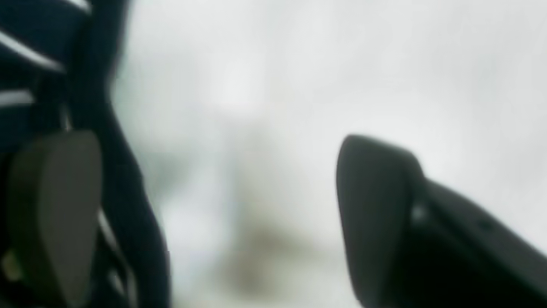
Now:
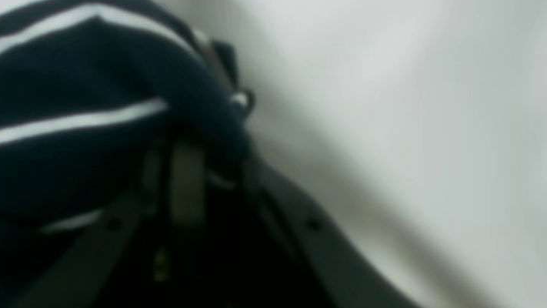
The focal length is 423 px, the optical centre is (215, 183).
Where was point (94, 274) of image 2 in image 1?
on the gripper
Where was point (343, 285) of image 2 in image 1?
on the gripper
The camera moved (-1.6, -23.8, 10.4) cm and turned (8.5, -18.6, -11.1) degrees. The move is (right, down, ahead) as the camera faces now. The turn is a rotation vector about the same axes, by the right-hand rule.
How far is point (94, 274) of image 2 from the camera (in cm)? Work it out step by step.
In image 1: it moves with the camera, so can't triangulate
Estimated depth: about 7.0 cm
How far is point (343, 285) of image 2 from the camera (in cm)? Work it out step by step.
In image 1: it moves with the camera, so can't triangulate
Estimated depth: about 6.5 cm
